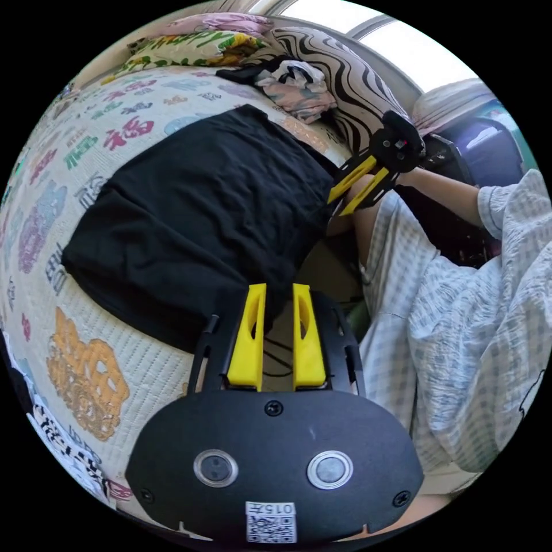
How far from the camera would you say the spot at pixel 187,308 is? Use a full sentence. The distance from the camera to the spot at pixel 187,308 is 6.4 in.
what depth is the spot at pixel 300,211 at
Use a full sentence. The z-distance from the camera to the spot at pixel 300,211 is 10.5 in.
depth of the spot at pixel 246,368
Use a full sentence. The z-distance from the camera to the spot at pixel 246,368 is 2.5 in.
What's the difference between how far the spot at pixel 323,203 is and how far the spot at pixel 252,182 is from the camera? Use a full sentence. The distance from the camera to the spot at pixel 323,203 exceeds that to the spot at pixel 252,182 by 3.2 in.
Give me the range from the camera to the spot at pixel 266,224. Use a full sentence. Relative to the camera, the spot at pixel 266,224 sits at a depth of 9.1 in.
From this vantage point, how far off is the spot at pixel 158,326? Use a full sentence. The camera sees the spot at pixel 158,326 at a depth of 5.8 in.
